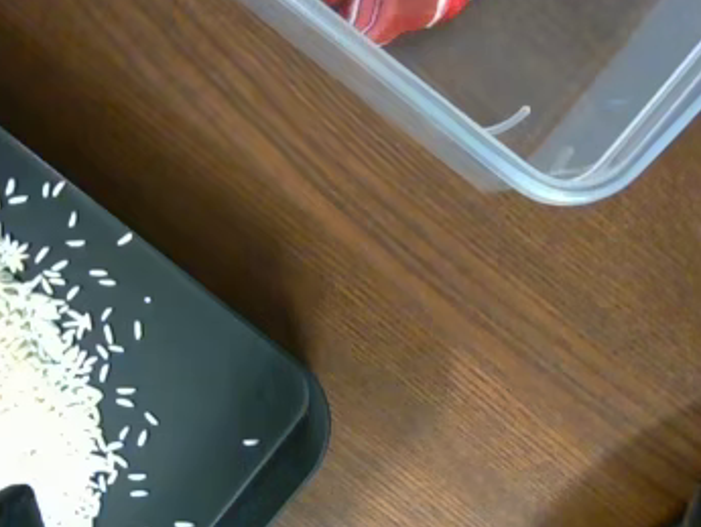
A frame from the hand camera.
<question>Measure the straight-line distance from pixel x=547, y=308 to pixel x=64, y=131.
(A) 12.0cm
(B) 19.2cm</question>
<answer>B</answer>
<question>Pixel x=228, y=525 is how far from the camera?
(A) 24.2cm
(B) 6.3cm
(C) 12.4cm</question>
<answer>A</answer>
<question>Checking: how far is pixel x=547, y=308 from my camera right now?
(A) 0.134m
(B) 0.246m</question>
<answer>B</answer>
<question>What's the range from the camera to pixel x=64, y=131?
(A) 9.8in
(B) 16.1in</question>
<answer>A</answer>
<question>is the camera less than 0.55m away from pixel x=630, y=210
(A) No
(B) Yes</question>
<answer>B</answer>
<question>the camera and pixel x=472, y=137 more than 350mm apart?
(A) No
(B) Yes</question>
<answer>A</answer>
